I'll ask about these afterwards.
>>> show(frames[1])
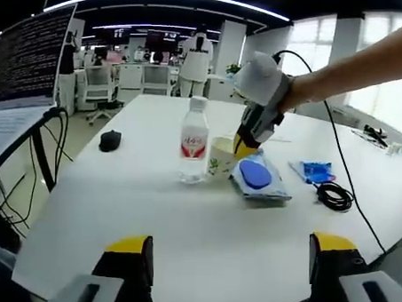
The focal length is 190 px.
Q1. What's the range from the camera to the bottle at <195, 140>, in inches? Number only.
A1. 13.7

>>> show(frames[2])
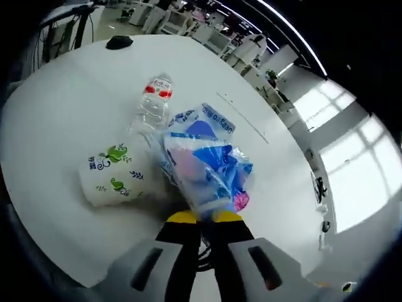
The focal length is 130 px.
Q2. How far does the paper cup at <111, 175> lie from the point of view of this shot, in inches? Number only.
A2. 3.8

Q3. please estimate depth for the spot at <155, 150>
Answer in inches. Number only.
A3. 5.1

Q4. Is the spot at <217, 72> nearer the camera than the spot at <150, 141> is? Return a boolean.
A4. False

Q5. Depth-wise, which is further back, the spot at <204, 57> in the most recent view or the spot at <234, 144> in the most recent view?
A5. spot at <204, 57> in the most recent view

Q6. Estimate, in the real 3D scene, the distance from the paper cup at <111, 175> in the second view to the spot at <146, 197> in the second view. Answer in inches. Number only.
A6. 2.9

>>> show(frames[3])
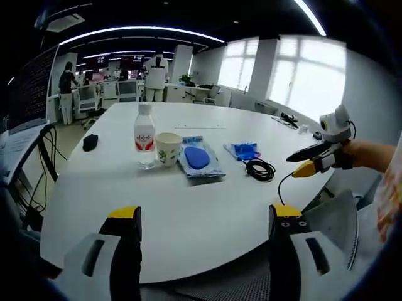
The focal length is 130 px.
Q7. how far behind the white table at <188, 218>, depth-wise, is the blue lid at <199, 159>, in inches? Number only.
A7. 6.7

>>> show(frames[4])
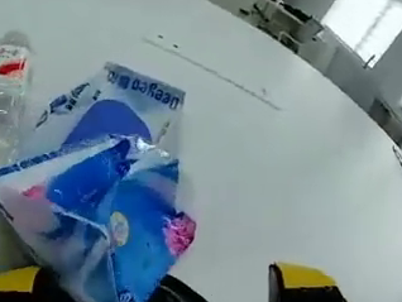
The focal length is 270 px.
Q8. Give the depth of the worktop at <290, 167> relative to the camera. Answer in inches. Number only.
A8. 15.5

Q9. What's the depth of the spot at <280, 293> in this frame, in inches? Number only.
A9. 3.2

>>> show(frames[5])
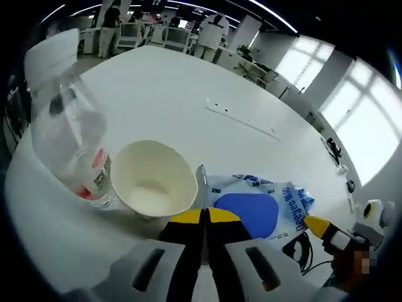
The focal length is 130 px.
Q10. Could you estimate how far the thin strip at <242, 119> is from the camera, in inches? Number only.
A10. 15.1

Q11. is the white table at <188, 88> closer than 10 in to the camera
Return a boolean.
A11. False

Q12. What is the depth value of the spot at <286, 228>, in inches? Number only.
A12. 6.1

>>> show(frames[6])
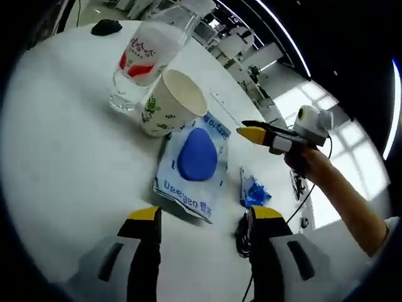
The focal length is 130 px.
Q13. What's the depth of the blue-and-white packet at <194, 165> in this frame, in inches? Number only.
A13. 8.1

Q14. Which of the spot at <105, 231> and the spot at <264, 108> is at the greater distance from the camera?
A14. spot at <264, 108>

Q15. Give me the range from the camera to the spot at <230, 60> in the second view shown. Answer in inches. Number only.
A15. 86.5

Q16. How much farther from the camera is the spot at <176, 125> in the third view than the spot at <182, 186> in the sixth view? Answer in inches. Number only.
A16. 18.8

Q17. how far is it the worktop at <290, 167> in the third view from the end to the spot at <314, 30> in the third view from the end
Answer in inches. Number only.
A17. 122.5

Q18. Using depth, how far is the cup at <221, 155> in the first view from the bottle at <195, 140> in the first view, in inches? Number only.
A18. 2.6

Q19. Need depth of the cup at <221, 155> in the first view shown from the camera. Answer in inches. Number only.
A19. 14.6

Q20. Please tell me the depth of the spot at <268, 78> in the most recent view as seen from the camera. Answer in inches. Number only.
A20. 196.6

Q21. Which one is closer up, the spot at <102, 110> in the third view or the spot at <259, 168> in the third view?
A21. spot at <259, 168> in the third view

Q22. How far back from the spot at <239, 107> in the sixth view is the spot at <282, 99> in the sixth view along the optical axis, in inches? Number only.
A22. 130.2

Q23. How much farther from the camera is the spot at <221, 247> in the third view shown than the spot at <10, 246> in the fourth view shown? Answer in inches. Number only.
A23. 3.5

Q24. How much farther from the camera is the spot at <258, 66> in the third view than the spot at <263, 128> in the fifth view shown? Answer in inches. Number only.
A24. 96.1

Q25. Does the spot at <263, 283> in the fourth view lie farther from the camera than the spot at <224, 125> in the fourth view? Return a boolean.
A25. False

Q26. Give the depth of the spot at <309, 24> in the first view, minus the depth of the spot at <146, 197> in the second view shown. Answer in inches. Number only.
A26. 120.7

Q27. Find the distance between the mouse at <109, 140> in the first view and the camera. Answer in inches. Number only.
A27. 18.8

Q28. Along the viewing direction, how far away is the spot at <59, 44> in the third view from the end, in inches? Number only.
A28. 11.9

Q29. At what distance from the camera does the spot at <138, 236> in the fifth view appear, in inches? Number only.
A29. 4.8

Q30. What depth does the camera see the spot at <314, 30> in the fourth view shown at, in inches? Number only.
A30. 110.9

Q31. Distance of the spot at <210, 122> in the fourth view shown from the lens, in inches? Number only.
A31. 14.0

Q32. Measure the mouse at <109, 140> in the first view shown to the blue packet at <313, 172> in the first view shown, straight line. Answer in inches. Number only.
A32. 23.1

